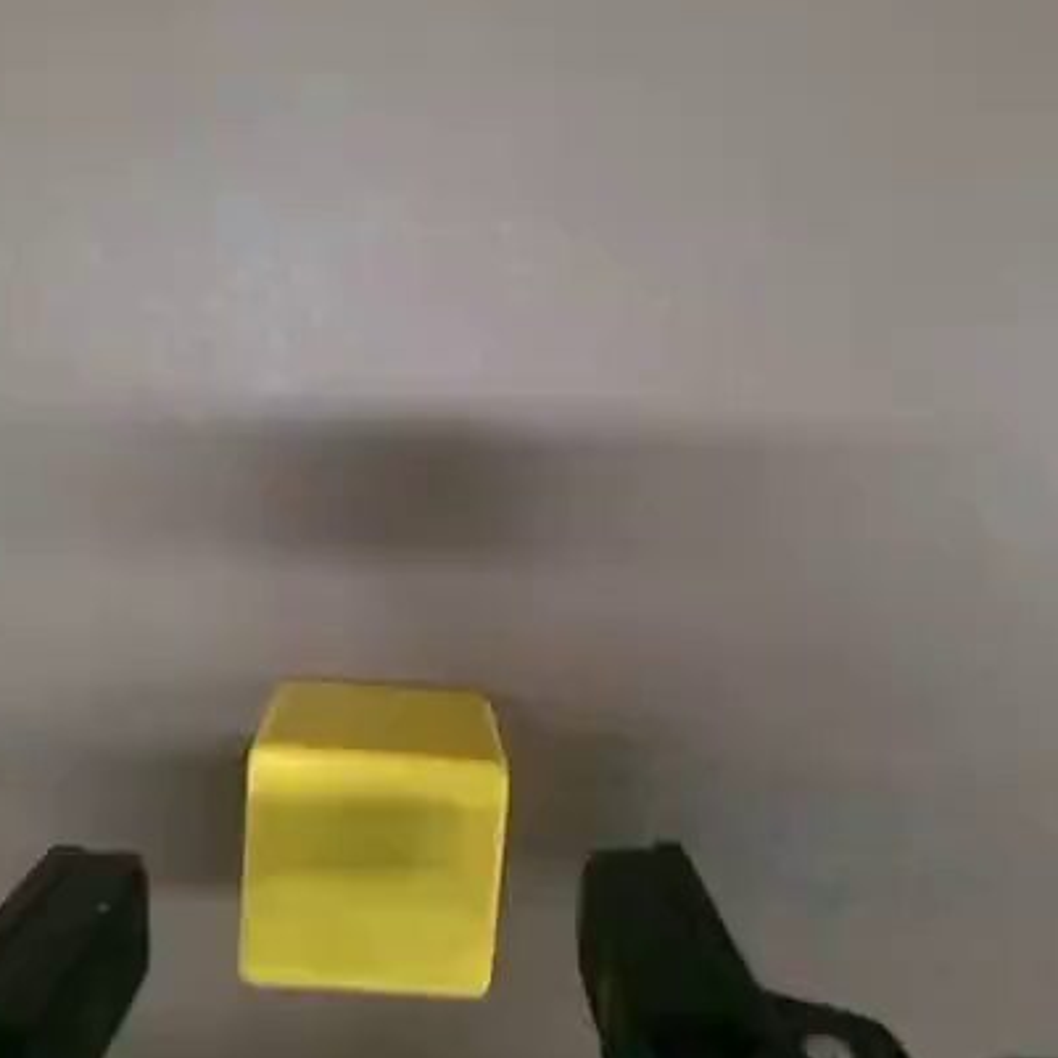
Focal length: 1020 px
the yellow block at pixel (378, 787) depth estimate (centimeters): 19.1
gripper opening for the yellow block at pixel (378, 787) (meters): 0.048
